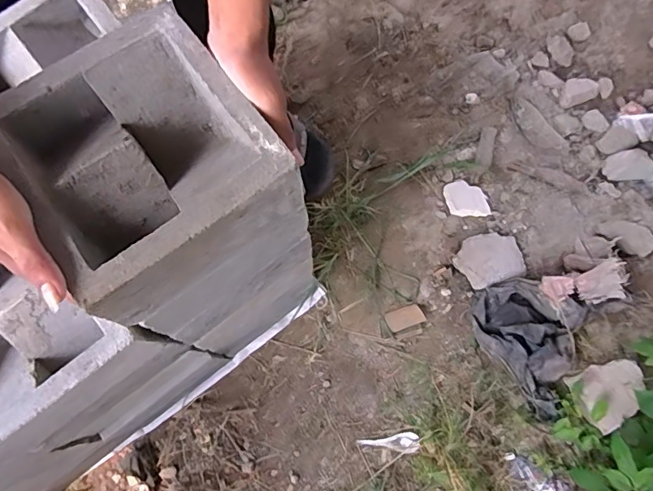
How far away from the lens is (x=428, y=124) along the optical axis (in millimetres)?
1098

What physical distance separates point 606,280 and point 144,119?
83.9 centimetres

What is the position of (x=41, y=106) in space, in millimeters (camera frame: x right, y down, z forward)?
(-241, -117, 407)

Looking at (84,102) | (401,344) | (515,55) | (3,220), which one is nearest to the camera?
(3,220)

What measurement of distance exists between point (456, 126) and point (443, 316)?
0.44m

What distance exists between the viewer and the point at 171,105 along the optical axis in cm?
44.3

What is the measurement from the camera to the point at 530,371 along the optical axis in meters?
0.85

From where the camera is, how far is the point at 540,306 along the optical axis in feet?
2.92

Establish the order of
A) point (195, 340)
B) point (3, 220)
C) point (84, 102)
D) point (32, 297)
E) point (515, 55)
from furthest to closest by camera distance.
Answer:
1. point (515, 55)
2. point (195, 340)
3. point (32, 297)
4. point (84, 102)
5. point (3, 220)

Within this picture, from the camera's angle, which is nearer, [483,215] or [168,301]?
[168,301]

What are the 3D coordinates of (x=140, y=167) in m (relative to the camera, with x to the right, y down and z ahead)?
(-0.154, -0.065, 0.399)

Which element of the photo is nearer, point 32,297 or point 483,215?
point 32,297

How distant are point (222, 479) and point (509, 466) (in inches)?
20.31

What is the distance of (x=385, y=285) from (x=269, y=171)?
0.61m

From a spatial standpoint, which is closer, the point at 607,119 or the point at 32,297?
the point at 32,297

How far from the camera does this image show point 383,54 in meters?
1.15

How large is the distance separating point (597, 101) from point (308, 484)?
3.437 ft

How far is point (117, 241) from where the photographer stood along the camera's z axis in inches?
16.06

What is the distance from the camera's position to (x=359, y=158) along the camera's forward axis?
3.359 feet

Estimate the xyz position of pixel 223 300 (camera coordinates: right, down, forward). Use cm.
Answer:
(-12.0, 6.4, 56.4)

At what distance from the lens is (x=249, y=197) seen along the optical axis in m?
0.38

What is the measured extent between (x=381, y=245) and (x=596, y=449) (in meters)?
0.51

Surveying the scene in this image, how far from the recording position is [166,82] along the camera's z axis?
0.44 meters
